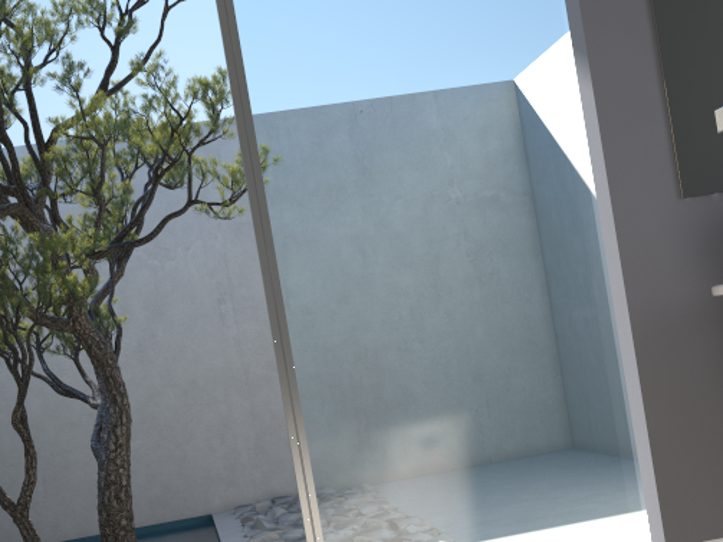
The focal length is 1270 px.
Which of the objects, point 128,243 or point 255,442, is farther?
point 255,442

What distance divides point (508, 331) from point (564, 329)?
152 mm

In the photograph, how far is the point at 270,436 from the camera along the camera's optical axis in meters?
9.02

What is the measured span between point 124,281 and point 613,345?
239 inches

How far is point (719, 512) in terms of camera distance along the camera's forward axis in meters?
3.24

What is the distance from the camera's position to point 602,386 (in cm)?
334

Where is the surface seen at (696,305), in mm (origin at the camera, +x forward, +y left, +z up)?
(3276, -864, -90)

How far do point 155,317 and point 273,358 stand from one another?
88 cm

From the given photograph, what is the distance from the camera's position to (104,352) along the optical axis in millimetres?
6079

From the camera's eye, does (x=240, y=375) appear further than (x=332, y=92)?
Yes

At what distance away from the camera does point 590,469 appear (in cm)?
332

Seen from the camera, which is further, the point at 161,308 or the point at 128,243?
the point at 161,308

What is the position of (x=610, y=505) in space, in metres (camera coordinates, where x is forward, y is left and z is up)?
(3.32, -0.66, -0.62)

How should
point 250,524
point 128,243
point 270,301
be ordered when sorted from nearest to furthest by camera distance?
point 270,301 → point 128,243 → point 250,524

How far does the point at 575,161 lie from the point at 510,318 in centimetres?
45

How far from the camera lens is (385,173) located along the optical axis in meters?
3.30

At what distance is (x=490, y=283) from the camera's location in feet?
10.9

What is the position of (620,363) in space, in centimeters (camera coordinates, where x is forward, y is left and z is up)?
(335, -69, -24)

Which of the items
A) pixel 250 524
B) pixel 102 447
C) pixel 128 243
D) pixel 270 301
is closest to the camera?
pixel 270 301

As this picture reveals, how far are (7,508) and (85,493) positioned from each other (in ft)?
9.76

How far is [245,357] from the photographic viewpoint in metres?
9.04

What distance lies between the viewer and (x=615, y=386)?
3345 millimetres

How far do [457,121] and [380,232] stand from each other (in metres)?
0.36
